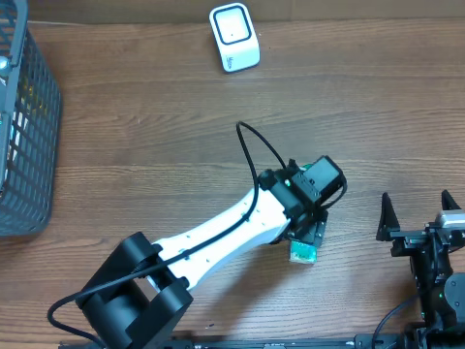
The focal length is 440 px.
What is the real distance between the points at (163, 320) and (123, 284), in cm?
7.8
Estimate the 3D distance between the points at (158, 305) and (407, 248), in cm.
43.1
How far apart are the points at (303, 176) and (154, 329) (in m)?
0.31
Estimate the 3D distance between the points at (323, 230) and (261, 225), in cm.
26.5
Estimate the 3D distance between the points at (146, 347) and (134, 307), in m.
0.04
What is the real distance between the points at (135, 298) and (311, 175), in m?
0.30
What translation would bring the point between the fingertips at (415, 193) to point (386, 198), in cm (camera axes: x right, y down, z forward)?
-5.3, 0.8, -1.2
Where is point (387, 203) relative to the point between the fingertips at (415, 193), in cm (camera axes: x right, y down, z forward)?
-5.3, 1.5, -2.1
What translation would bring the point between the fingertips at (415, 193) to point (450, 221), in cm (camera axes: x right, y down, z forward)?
5.9, 4.7, -0.5
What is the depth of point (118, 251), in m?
0.44
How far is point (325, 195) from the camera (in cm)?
65.9
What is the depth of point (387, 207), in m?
0.72
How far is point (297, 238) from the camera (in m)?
0.74
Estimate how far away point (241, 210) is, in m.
0.53
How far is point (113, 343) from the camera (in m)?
0.45
